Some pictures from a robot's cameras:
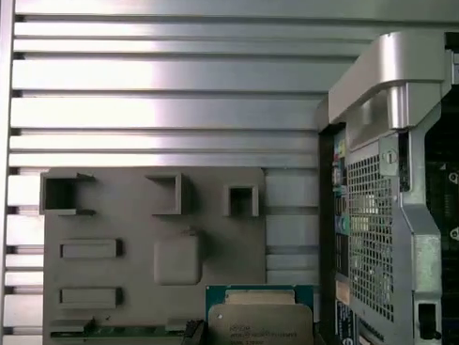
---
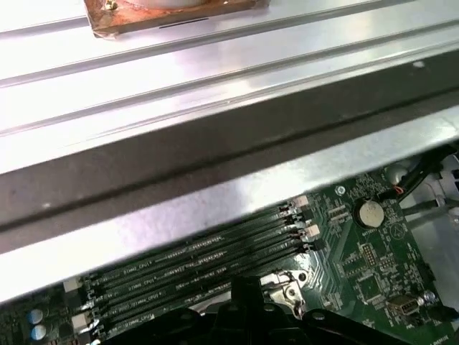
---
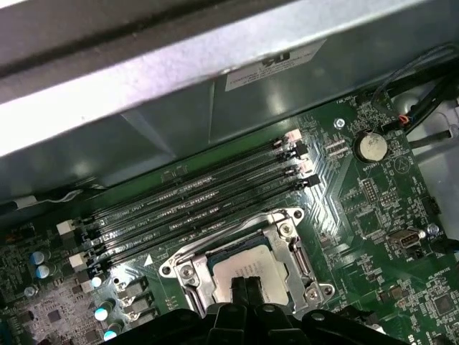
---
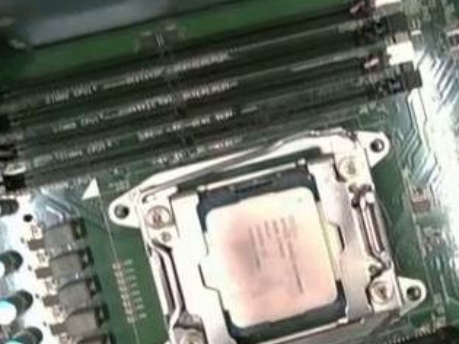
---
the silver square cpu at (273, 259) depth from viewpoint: 8.0 inches
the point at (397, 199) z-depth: 8.3 inches
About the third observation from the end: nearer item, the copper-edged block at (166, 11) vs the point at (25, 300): the point at (25, 300)
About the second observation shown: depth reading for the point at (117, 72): 9.0 inches
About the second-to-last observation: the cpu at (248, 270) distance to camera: 7.1 inches
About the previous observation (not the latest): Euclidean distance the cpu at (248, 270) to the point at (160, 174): 3.3 inches
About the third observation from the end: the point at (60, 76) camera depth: 8.7 inches
